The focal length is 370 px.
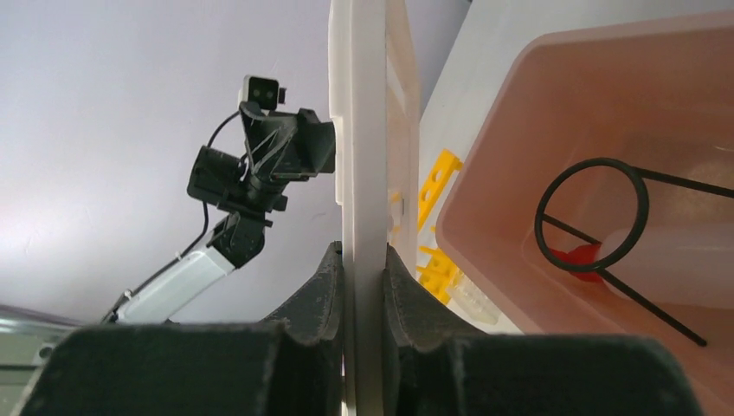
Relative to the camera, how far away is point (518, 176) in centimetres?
38.9

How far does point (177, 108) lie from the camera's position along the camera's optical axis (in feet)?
2.48

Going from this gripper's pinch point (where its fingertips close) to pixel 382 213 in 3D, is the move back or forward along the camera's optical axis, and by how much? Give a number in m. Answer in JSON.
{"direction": "back", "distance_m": 0.042}

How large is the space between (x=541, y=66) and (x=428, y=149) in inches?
16.66

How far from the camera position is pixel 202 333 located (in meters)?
0.03

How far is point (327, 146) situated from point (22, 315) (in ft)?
2.77

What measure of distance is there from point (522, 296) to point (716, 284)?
0.476ft

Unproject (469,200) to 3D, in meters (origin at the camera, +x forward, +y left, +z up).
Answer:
(0.376, -0.100, 0.008)

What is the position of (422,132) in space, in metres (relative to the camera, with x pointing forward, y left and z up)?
(0.809, -0.114, 0.164)

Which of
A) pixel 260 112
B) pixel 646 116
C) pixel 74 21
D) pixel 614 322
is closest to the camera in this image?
pixel 614 322

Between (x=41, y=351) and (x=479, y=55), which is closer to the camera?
(x=479, y=55)

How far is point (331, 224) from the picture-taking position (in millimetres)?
928

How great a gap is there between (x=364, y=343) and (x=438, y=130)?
682 millimetres

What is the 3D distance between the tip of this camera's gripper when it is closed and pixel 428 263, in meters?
0.45

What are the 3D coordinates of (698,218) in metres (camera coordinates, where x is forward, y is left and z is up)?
(0.301, -0.268, -0.009)

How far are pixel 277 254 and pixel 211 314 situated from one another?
0.22m

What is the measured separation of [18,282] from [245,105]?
0.73 metres

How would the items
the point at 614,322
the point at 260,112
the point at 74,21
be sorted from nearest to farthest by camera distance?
the point at 614,322, the point at 260,112, the point at 74,21

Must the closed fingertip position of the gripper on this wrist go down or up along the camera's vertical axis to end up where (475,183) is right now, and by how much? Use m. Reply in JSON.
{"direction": "up", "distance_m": 0.042}

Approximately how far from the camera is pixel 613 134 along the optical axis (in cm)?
38.9

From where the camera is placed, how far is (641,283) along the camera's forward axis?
12.75 inches

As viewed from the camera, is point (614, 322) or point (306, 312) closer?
point (306, 312)

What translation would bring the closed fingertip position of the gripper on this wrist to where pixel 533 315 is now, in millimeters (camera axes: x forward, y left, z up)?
(103, -113, -56)

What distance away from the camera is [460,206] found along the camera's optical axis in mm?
373

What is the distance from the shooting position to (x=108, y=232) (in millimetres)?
795

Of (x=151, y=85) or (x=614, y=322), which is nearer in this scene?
(x=614, y=322)

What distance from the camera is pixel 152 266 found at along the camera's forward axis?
0.84 meters
